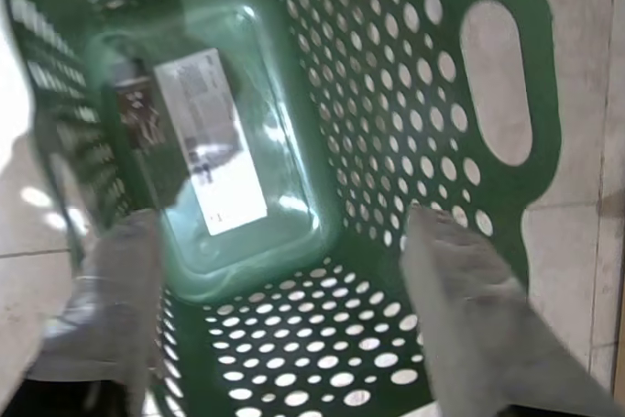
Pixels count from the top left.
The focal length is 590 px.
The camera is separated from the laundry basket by 21.6 inches.
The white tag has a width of 2.8 inches.
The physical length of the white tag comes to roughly 8.0 inches.
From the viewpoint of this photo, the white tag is 26.7 inches away.
